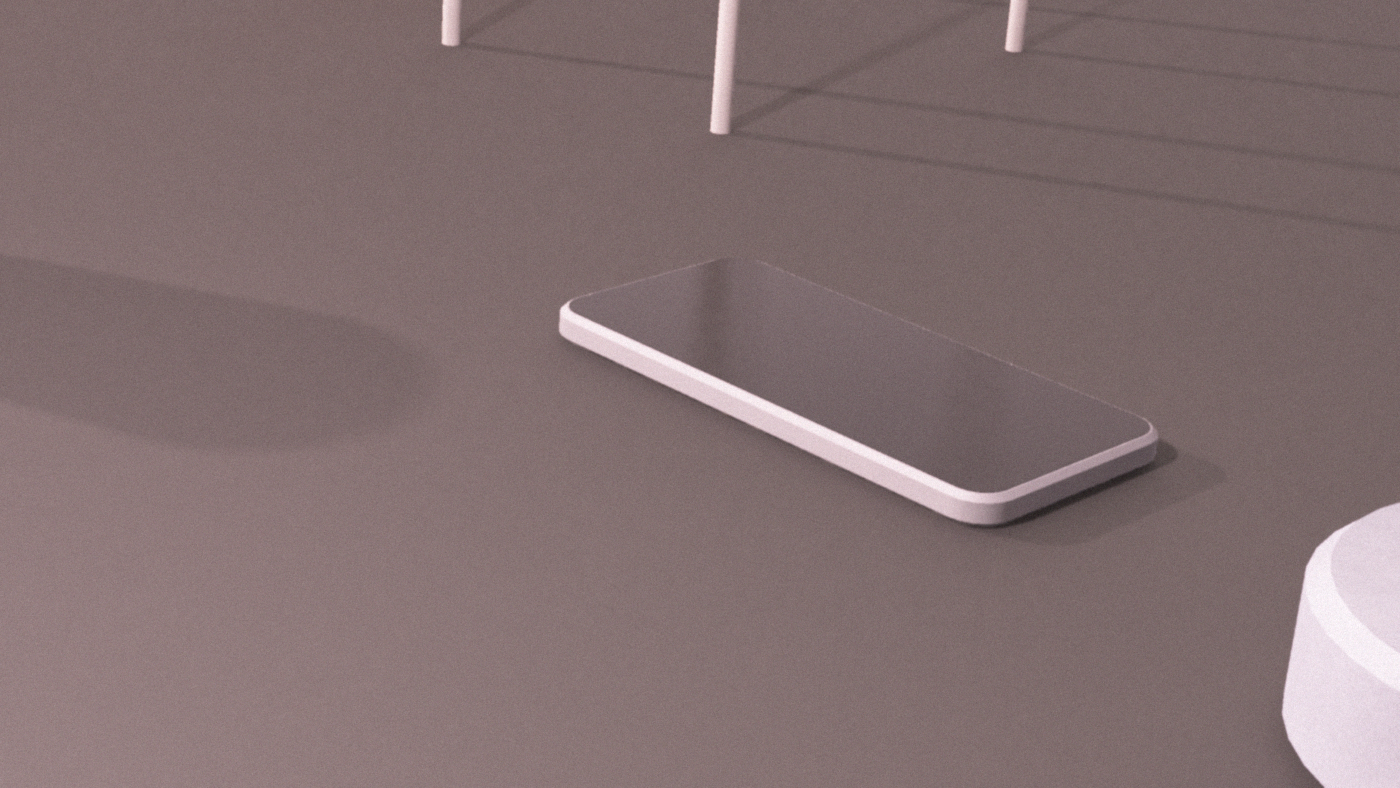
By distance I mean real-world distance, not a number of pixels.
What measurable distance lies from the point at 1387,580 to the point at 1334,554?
0.01 meters

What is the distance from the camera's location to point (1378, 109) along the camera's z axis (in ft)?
2.95

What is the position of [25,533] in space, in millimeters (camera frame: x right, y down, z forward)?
(-139, 29, 534)

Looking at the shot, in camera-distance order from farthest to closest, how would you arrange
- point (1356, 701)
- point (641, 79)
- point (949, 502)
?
point (641, 79)
point (949, 502)
point (1356, 701)

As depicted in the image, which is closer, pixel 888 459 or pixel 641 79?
pixel 888 459

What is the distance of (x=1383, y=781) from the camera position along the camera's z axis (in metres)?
0.45

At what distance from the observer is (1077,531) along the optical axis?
0.57m

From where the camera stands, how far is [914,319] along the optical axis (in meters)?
0.68

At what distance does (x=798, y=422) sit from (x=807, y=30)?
1.229ft

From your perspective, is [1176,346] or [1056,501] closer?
[1056,501]

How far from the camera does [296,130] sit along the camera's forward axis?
79.4cm

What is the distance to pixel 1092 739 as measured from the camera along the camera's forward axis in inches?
19.14

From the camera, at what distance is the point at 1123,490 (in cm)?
59.1

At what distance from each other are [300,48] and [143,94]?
0.08m

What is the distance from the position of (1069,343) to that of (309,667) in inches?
10.14

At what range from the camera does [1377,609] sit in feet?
1.53

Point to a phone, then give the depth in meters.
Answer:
[862, 389], 0.614 meters

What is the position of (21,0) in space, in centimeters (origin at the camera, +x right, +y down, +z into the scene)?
(-23.8, -13.8, 90.9)
